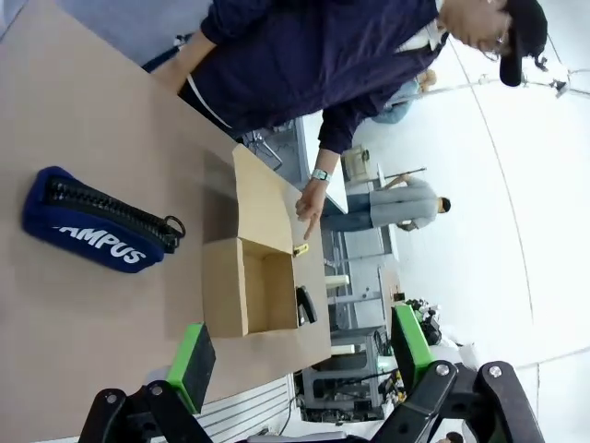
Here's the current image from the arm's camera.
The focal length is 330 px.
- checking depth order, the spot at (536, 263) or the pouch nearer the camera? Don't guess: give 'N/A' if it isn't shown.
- the pouch
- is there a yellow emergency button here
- no
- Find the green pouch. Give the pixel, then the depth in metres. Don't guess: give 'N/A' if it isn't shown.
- N/A
